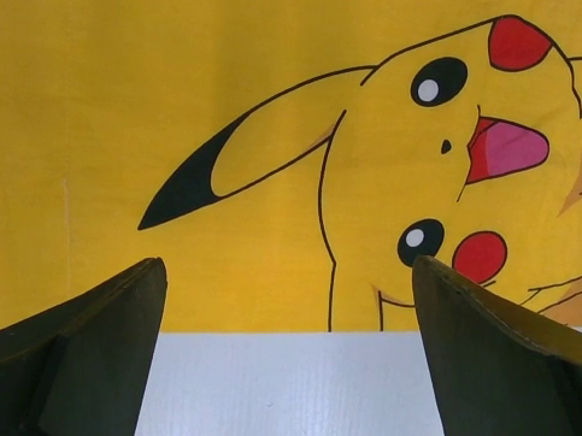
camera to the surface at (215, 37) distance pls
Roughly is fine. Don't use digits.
twenty centimetres
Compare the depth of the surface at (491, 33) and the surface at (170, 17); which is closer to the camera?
the surface at (170, 17)
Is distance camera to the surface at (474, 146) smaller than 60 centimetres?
yes
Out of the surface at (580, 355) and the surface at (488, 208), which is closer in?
the surface at (580, 355)
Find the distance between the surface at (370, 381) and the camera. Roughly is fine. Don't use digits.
twenty-nine centimetres
